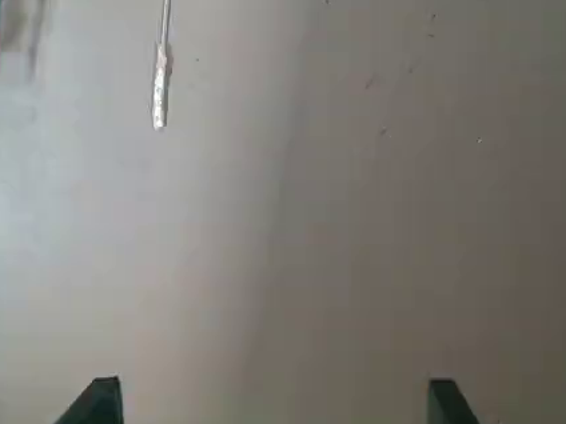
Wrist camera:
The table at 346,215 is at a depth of 0.612 m.
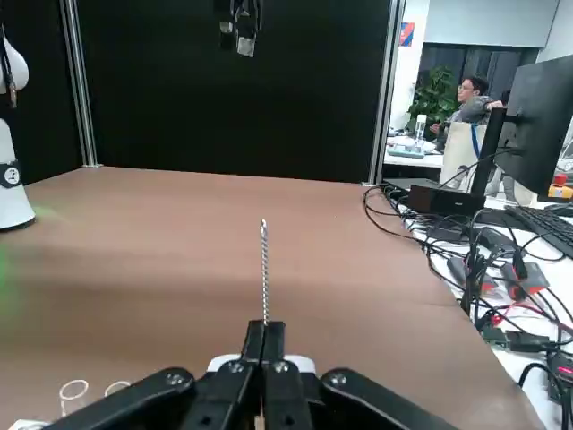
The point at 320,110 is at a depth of 1.324 m.
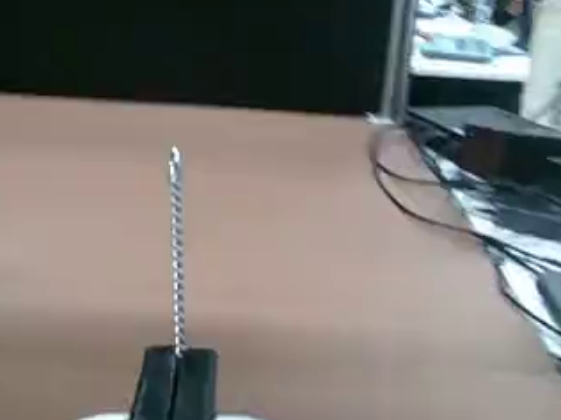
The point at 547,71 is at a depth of 1.512 m.
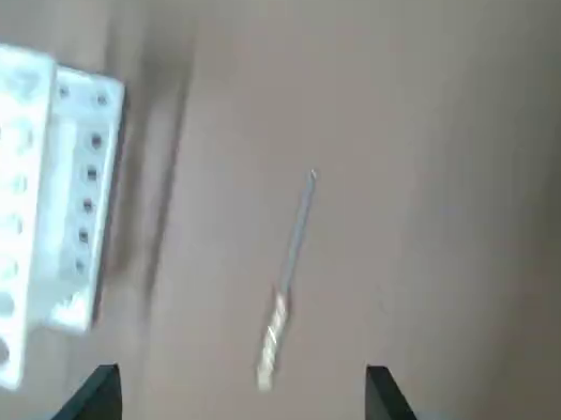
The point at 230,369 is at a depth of 0.364 m.
